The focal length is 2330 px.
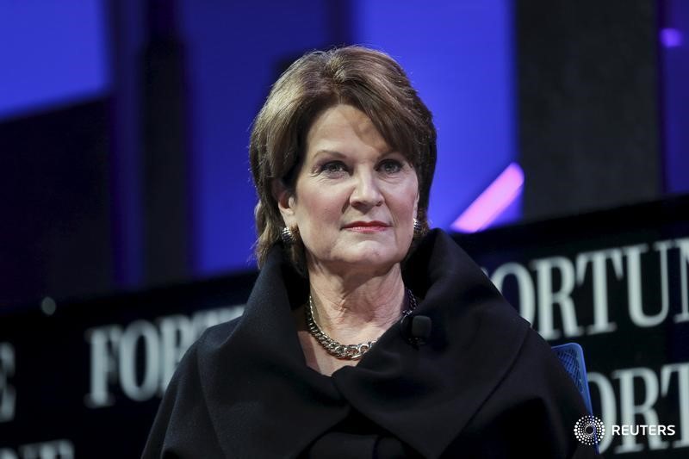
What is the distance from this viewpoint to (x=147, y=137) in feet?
30.7

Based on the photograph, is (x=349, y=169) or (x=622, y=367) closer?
(x=349, y=169)

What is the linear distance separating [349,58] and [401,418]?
820 mm

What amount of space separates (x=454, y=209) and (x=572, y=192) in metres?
0.45

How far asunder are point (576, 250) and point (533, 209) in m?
1.38

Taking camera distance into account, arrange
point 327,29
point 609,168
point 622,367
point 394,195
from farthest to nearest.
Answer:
point 327,29 → point 609,168 → point 622,367 → point 394,195

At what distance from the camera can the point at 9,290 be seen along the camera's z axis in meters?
9.45

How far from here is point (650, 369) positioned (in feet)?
17.8

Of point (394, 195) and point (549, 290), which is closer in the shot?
point (394, 195)

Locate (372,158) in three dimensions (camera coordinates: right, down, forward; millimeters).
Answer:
(52, -132, 4285)

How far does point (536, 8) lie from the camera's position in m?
7.39

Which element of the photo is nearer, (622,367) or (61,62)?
(622,367)

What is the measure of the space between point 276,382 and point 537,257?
6.16ft

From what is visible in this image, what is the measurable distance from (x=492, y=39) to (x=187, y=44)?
2117 millimetres

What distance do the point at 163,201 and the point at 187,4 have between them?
0.81 m

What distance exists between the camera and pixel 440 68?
7691 mm

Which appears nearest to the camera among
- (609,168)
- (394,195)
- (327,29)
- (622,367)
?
(394,195)

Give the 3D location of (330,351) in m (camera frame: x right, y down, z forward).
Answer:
(-0.03, 0.23, 4.47)

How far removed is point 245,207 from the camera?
898 cm

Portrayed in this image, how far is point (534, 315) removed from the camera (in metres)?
5.94

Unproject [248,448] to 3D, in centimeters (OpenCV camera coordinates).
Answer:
(-17, 38, 408)

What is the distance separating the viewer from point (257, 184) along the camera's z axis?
15.6 feet

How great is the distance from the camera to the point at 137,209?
9.42m
